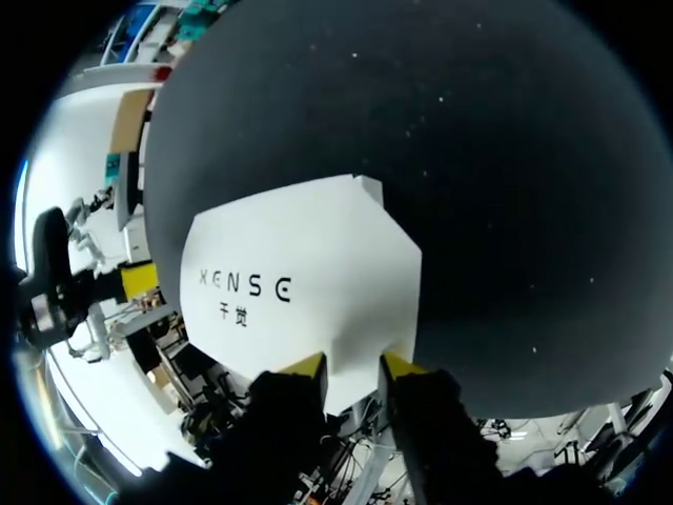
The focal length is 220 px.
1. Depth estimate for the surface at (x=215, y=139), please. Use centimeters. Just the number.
20.9
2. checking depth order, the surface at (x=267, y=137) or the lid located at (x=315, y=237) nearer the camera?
lid located at (x=315, y=237)
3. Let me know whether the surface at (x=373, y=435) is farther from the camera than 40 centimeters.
Yes.
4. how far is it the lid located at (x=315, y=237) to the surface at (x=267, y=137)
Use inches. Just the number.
5.2
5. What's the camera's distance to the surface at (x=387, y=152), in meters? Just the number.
0.137
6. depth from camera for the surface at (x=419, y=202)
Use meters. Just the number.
0.139
